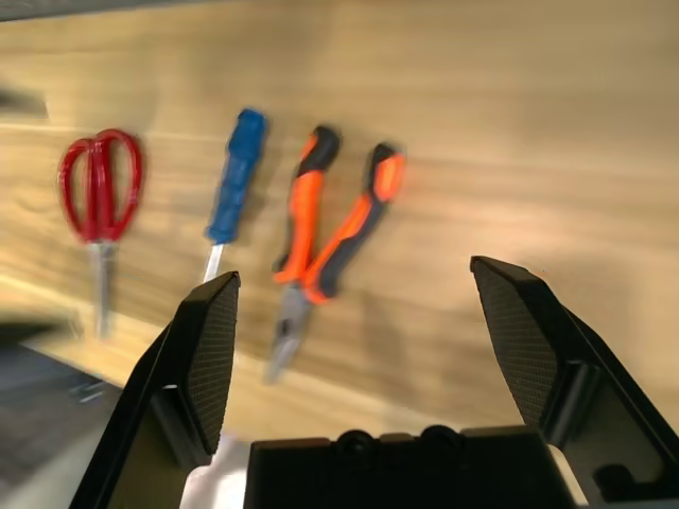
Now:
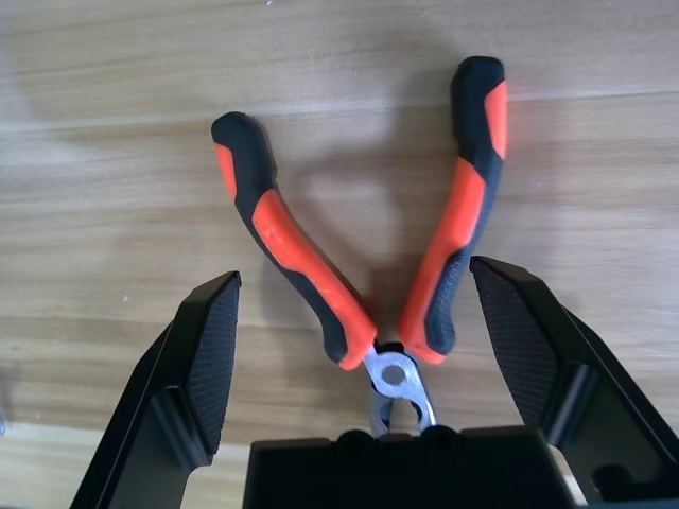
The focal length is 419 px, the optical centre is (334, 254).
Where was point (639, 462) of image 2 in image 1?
on the gripper
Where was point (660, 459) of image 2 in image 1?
on the gripper
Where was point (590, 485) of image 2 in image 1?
on the gripper
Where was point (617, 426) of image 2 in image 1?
on the gripper
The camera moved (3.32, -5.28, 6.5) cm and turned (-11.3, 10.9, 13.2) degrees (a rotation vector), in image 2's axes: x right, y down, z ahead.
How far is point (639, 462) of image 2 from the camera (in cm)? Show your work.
In image 1: it moves with the camera, so can't triangulate
Estimated depth ≈ 6.8 cm
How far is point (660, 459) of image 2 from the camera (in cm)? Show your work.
In image 1: it moves with the camera, so can't triangulate
Estimated depth ≈ 6.4 cm
